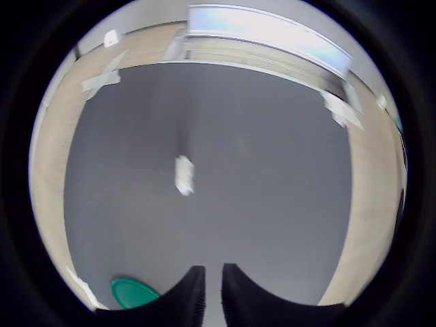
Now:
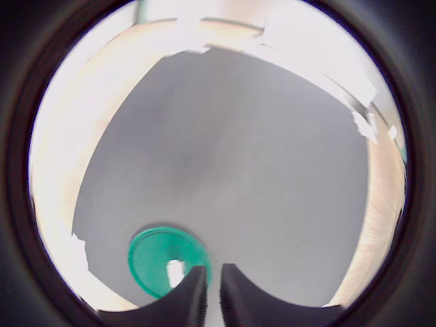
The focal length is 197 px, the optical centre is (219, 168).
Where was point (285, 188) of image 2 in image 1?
[219, 238]
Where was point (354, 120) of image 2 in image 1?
[328, 107]
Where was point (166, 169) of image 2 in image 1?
[107, 232]
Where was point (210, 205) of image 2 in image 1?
[148, 261]
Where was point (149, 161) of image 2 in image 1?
[95, 225]
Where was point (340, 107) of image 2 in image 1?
[308, 95]
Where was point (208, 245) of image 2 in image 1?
[158, 290]
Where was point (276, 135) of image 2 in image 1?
[202, 174]
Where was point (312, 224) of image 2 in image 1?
[261, 266]
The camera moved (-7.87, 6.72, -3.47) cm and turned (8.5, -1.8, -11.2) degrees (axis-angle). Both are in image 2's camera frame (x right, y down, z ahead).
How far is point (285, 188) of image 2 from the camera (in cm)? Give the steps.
In image 1: (219, 238)
Lens distortion: small
With the camera's turn undone = (219, 238) rotated by (-8.5, 1.8, 11.2) degrees = (208, 272)
Shift in y = 272 - 188 = 84 px
Pixels from centre = 272 - 168 = 104 px
Depth = (focal length · move down - pixels from centre · move ahead) / shift = (197 · 6.72 - 104 · (-3.47)) / 84 = (1323.84 - (-360.88)) / 84 = 1684.72 / 84 = 20.1 cm
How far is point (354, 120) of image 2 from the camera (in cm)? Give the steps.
In image 1: (328, 107)
Lens distortion: too large to triangulate
Depth ≈ 24.4 cm
